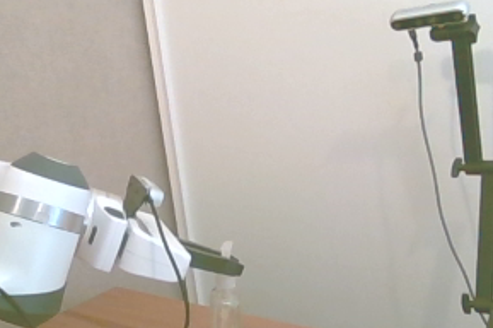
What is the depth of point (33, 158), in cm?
70.3
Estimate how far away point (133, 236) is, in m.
0.755
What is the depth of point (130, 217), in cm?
82.5
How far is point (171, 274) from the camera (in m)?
0.765
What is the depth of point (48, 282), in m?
0.690
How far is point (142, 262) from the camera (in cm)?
75.7
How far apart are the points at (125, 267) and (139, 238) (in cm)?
3.7
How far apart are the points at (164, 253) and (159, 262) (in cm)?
1.1
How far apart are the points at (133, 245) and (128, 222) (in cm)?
4.2
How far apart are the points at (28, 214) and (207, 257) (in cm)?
25.8
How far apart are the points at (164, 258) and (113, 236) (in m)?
0.062
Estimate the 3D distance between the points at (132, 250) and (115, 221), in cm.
3.8
